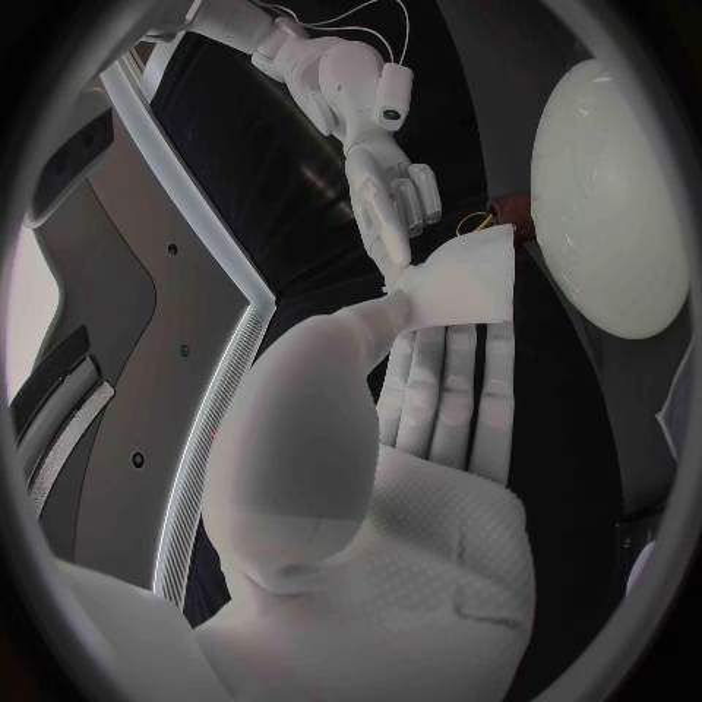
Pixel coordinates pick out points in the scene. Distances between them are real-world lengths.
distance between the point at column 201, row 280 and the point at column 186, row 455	92.4 centimeters
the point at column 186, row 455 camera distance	92.9 centimeters
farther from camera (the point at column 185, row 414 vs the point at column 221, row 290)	the point at column 221, row 290
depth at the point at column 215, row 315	118.4 centimeters
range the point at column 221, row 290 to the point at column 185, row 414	72.7 centimeters
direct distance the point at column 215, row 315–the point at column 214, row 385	38.8 centimeters
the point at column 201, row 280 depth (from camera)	107.9 centimeters
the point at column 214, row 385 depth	113.8 centimeters
